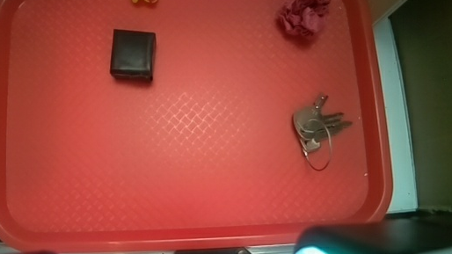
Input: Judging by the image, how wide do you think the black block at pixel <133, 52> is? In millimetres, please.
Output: Approx. 41 mm
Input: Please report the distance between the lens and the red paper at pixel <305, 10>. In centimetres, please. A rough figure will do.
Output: Approx. 27 cm
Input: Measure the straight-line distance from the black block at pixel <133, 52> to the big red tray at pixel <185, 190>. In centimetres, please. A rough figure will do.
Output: Approx. 15 cm
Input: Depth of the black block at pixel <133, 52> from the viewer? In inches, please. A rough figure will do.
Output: Approx. 11 in
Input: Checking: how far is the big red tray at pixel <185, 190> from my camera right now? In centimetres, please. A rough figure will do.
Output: Approx. 29 cm
